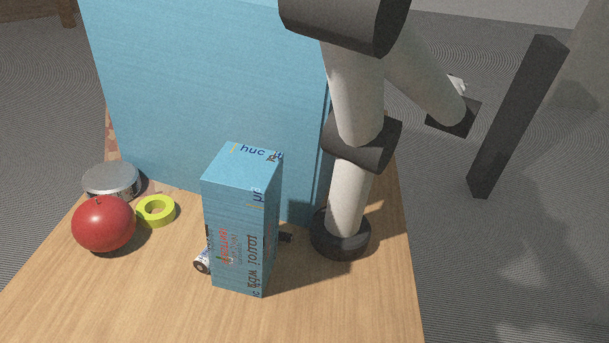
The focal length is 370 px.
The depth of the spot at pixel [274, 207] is 442 mm.
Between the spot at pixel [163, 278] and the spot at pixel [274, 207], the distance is 195 mm.
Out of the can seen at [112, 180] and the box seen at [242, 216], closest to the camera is the box.
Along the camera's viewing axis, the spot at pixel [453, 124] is 642 mm out.
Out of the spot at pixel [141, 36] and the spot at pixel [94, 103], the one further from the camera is the spot at pixel [94, 103].
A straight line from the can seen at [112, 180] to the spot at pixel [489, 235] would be 1634 mm long.
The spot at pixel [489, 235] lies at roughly 1695 mm from the camera.
